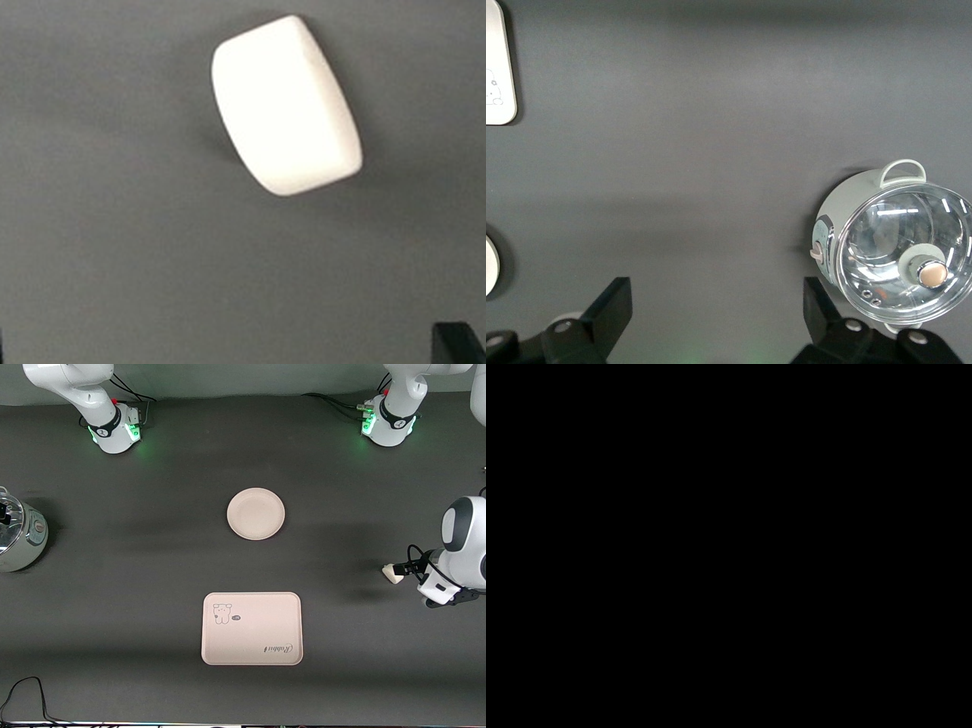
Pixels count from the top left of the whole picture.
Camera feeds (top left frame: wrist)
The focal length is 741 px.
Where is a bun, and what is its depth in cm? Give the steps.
Position in the image: (284, 107)
Endpoints: (252, 29), (315, 187)
Size in the image = √((315 − 252)² + (187 − 29)²) = 170 px
Actual size ≈ 5.9 cm
Depth = focal length × actual size / size in the image = 741 × 5.9 / 170 = 25.7 cm
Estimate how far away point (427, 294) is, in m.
0.313
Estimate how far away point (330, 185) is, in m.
0.295
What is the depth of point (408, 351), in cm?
32.7
